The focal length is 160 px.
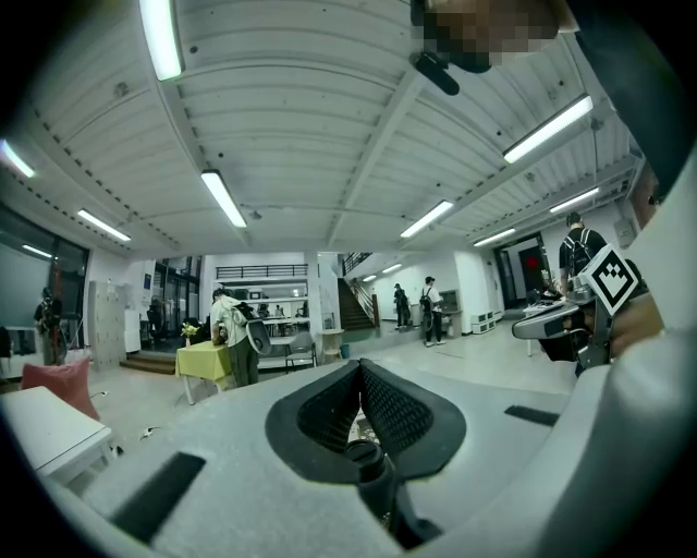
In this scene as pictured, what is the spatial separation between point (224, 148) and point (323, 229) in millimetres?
2370

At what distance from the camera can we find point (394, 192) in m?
2.408

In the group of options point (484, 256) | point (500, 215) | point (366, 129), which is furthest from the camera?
point (484, 256)

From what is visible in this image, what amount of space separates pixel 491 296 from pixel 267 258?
8098mm

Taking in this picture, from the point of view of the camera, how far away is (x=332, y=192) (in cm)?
229.6

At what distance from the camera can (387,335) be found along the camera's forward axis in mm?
4216

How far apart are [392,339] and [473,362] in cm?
208.0

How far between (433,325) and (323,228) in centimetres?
332.5

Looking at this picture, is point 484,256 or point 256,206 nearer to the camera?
point 256,206

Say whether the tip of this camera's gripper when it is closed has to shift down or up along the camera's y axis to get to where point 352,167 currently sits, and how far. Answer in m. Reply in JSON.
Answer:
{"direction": "up", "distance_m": 1.476}

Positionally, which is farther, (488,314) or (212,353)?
(488,314)

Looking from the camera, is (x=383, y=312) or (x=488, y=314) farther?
(x=383, y=312)

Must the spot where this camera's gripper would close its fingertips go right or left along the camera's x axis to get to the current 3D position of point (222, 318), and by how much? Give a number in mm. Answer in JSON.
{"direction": "left", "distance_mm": 1666}

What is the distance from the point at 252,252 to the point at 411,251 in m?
4.226

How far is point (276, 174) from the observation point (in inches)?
69.43

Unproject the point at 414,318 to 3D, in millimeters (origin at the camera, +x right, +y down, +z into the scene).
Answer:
(1887, 1249, 4979)

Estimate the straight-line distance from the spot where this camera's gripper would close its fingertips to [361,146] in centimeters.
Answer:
209.2

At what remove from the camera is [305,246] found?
12.346 ft

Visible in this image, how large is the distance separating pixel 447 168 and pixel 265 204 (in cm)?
276.2

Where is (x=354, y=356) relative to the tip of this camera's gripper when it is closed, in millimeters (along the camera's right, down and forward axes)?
(-17, 1710, 3424)

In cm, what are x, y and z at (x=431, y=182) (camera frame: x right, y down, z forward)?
(117.7, -148.8, 217.5)

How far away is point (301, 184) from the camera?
2033 mm

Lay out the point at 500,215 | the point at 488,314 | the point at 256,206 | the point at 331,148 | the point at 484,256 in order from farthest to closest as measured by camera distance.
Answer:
the point at 484,256 → the point at 488,314 → the point at 500,215 → the point at 256,206 → the point at 331,148

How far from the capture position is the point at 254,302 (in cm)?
283.7

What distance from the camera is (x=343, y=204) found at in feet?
8.063

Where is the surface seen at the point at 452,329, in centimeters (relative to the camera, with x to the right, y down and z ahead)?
(254.7, 131.3, 383.7)

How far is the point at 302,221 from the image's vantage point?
3.011m
